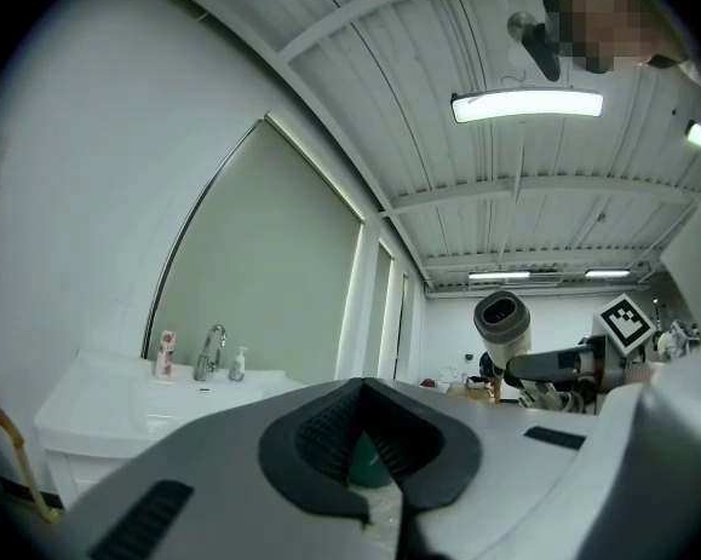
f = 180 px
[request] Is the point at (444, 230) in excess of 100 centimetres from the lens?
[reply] Yes.
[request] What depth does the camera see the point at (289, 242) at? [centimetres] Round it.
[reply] 135 centimetres.
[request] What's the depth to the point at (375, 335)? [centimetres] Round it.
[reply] 236 centimetres.
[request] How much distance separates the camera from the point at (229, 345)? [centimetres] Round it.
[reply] 92 centimetres.
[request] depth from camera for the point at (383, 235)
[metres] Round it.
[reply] 2.40 metres.
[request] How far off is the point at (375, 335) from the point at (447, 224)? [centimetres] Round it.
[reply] 187 centimetres.
